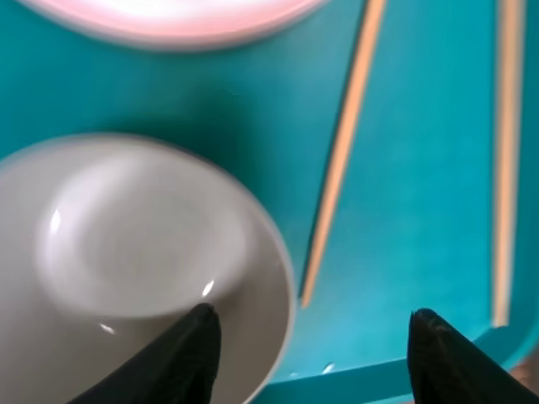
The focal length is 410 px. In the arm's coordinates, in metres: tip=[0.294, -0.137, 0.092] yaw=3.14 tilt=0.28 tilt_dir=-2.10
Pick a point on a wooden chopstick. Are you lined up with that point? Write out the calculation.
Wooden chopstick: at (347, 115)
Spot straight below the gripper: (284, 207)
Error right in the image ≈ 0.028 m
Error up in the image ≈ 0.042 m
Image right, in the arm's axes = (cos(yaw), sin(yaw)) = (cos(3.14), sin(3.14)) = (-1.000, 0.002)
Image up, in the arm's axes = (-sin(yaw), cos(yaw)) = (-0.002, -1.000)
Move = error right × image right + error up × image up = 0.028 × (-1.000, 0.002) + 0.042 × (-0.002, -1.000) = (-0.028, -0.042) m
Goal = tip + move = (0.294, -0.137) + (-0.028, -0.042) = (0.266, -0.179) m
Distance to move = √((-0.028)² + (-0.042)²) = 0.050 m
Lined up (within 0.02 m)? 0.050 ≥ 0.02, so no
